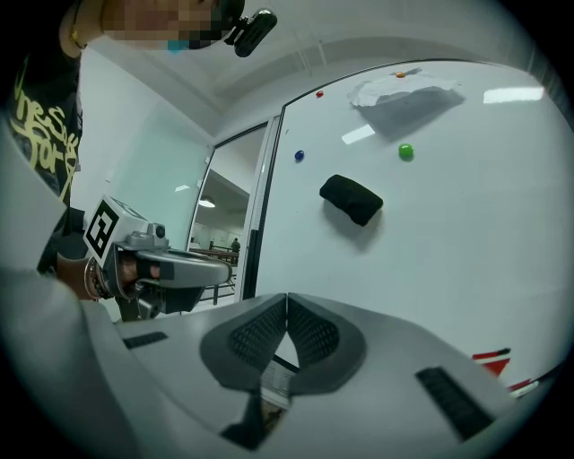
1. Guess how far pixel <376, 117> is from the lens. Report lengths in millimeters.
264 millimetres
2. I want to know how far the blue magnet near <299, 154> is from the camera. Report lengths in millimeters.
399 millimetres
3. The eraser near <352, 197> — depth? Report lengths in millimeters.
224 millimetres
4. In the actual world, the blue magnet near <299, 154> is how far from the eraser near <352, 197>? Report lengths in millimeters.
261 millimetres
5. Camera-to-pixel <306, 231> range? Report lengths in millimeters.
306 millimetres
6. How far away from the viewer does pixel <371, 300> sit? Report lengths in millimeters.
188 millimetres
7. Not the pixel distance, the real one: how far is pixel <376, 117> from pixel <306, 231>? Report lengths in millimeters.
365 millimetres
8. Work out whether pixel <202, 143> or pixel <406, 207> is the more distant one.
Pixel <202, 143>
